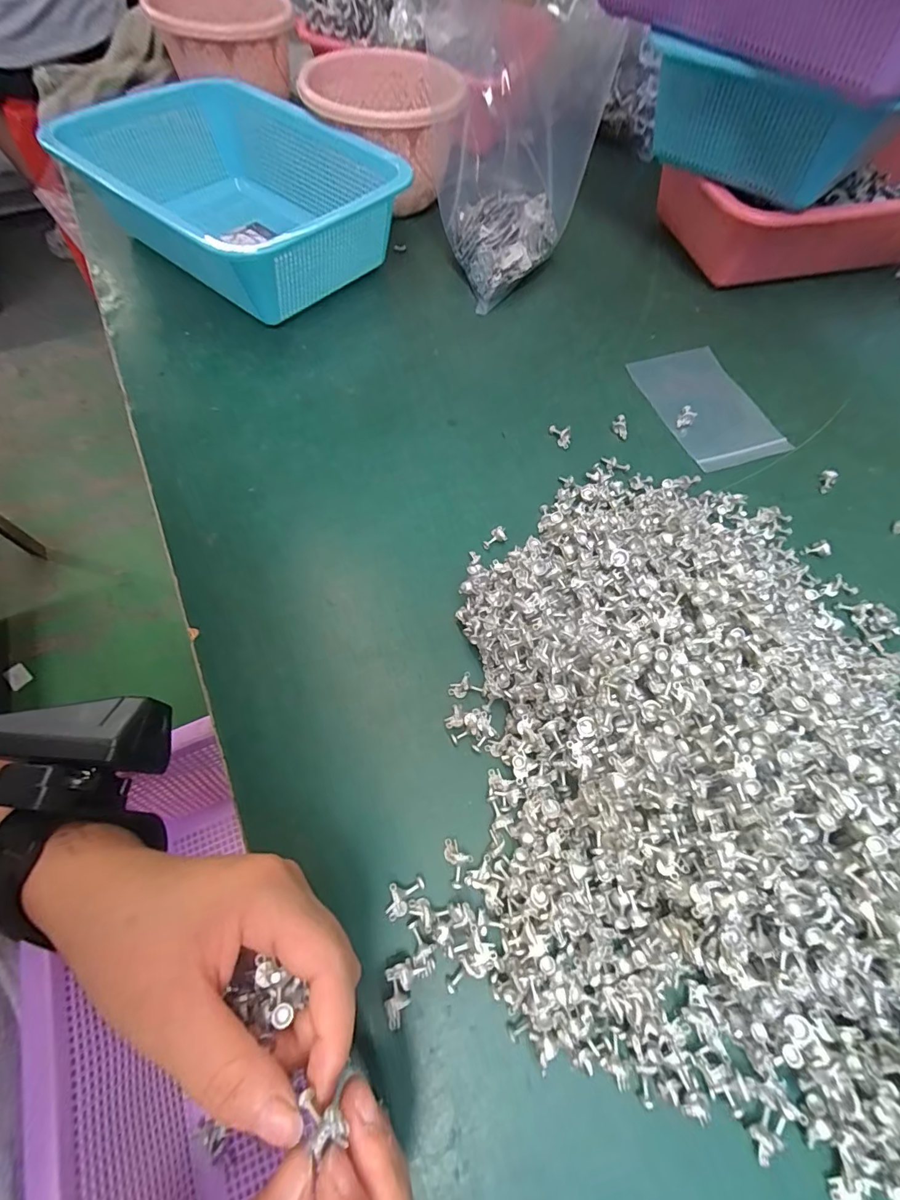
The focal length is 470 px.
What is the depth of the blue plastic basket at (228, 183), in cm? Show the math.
Edge pixels: (60, 117), (371, 272)
True size ≈ 29.8 cm
Size in pixels = √((371 - 60)² + (272 - 117)²) = 347 px
Depth = focal length × true size / size in pixels = 470 × 29.8 / 347 = 40.4 cm
